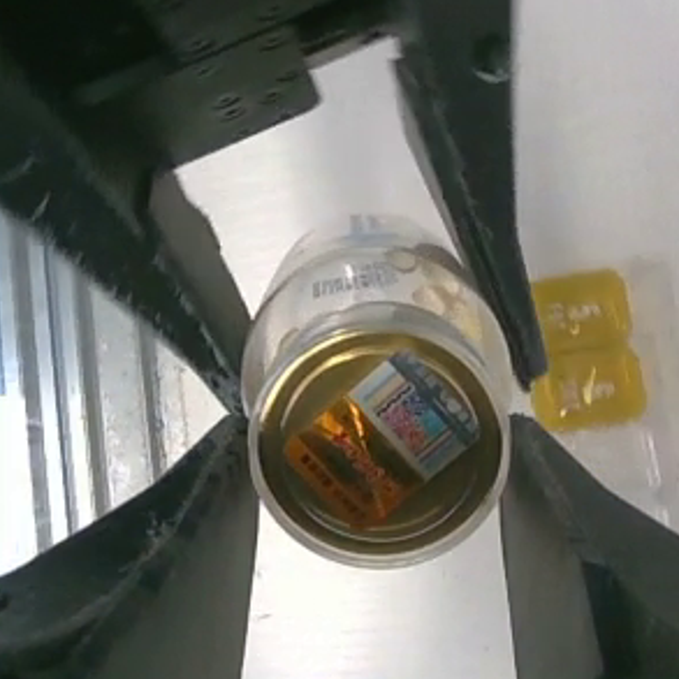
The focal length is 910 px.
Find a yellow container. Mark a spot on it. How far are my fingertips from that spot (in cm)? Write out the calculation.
Where the fingertips would meet: pixel (381, 433), depth ≈ 14.9 cm
Yellow container: pixel (585, 362), depth ≈ 34.0 cm
Forward = object depth - fingertip depth = 34.0 - 14.9 = 19.1 cm
Right of the fingertips ≈ 7.5 cm
Down from the fingertips ≈ -0.4 cm
Straight-line distance = √(forward² + right² + down²) = √(19.1² + 7.5² + (-0.4)²) = 20.5 cm
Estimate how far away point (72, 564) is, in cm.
8.5
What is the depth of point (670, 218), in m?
0.362
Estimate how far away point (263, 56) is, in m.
0.178
